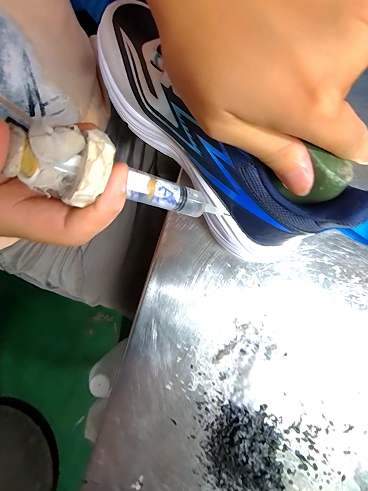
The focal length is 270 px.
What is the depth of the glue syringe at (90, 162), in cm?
14.0
